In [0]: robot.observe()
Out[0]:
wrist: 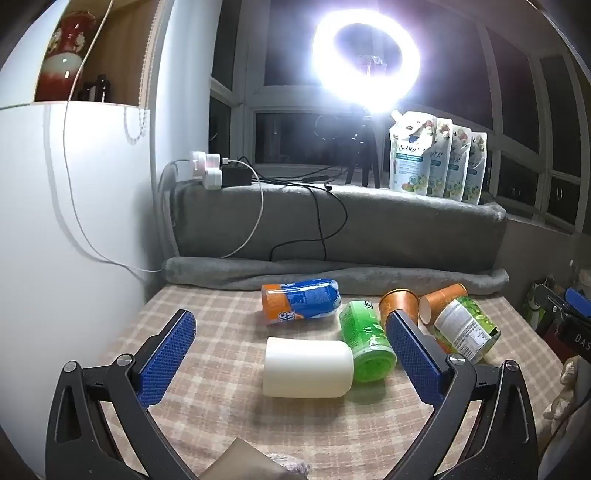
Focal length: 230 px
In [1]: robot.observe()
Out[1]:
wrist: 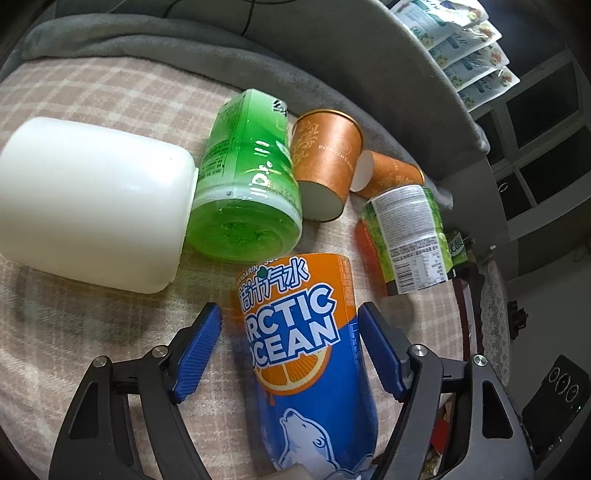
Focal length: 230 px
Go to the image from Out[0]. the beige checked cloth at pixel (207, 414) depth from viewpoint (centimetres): 19.6
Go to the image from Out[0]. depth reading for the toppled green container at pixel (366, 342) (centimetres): 24.7
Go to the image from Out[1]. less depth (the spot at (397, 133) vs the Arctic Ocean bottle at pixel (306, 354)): Arctic Ocean bottle at pixel (306, 354)
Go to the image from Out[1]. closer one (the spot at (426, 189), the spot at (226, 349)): spot at (226, 349)
